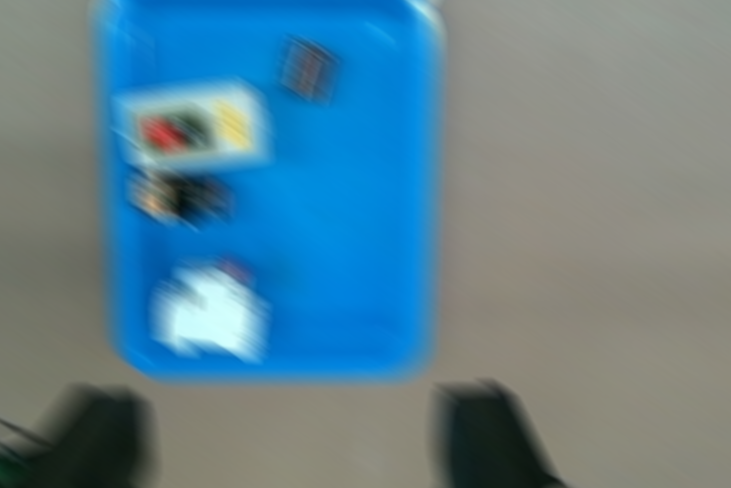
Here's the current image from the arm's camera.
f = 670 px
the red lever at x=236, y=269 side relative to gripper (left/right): Left
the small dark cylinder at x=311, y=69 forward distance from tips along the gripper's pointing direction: 38.3 cm
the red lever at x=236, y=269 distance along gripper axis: 40.2 cm
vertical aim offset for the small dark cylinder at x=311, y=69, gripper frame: Up: 11.2 cm
